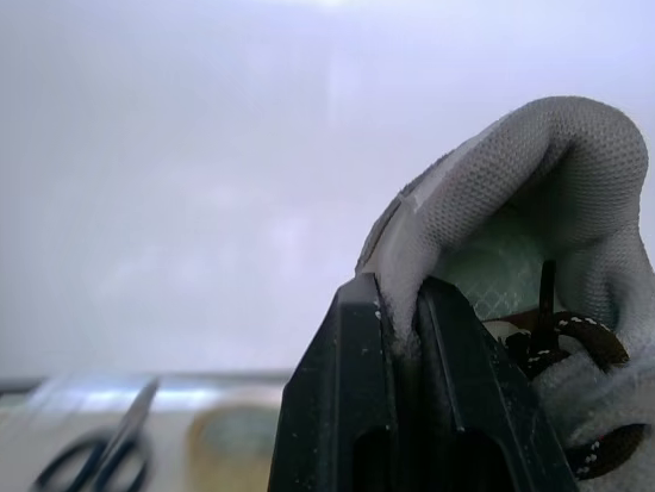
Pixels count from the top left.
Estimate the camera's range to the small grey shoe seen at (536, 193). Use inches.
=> 3.5 inches
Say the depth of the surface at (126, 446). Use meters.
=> 0.420 meters
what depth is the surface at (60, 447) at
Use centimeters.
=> 41.4 centimeters
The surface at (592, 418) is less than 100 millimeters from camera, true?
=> Yes
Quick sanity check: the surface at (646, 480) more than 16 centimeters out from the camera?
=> No
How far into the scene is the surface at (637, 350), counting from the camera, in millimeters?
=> 72 millimeters
